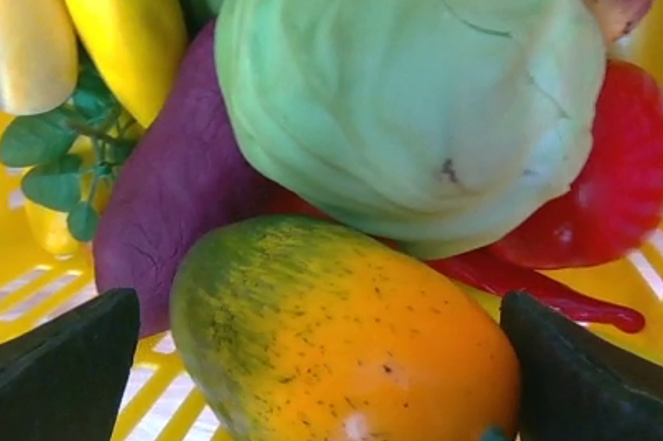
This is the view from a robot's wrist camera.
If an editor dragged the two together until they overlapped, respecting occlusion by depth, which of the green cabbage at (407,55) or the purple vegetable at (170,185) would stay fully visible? the green cabbage
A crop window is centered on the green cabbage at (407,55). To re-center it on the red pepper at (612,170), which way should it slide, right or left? right
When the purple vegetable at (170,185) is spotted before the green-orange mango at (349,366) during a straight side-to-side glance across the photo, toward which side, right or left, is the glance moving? right
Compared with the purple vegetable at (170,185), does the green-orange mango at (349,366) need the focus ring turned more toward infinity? no
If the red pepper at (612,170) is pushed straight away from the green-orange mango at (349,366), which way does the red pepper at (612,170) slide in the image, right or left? right
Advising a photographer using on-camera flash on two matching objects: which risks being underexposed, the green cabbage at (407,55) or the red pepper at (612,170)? the red pepper
